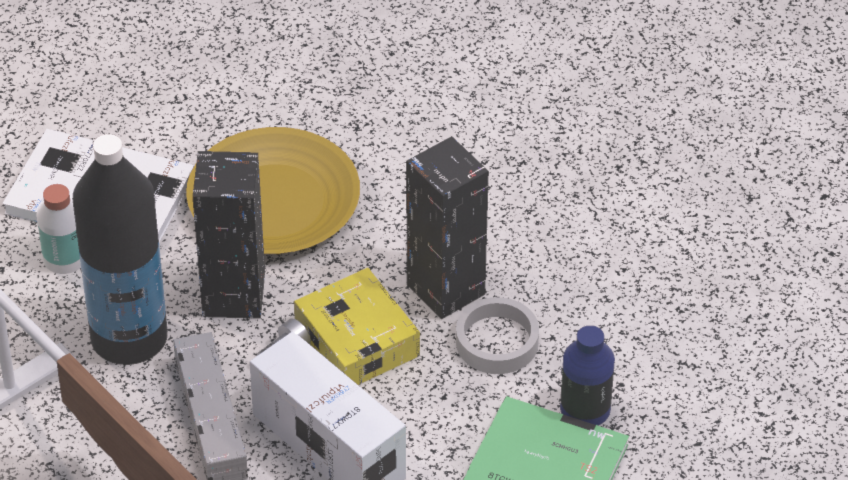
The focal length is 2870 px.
Q: Is the box seen at (229, 234) nearer than 8 meters to the camera or not? Return a boolean.
A: True
Q: Which is the more distant of point (96, 425) and point (454, 72)?
A: Point (454, 72).
Q: So is the bottle seen at (58, 230) further from the camera than 1.8 meters, would you say? Return a boolean.
A: True
